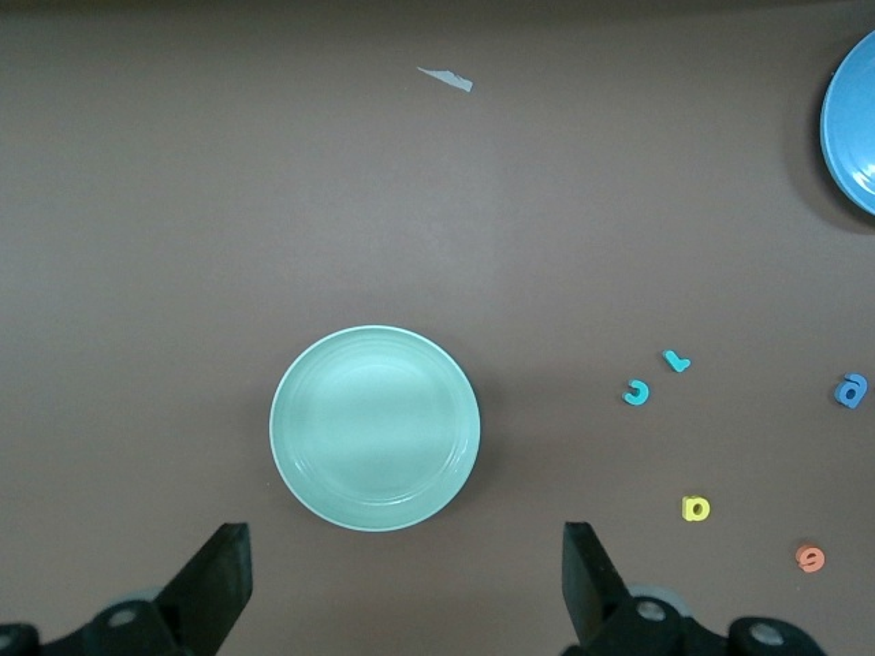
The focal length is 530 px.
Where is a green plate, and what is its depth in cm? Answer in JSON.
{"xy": [375, 417], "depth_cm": 52.1}
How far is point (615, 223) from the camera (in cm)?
52.1
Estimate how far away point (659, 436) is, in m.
0.537
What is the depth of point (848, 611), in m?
0.555
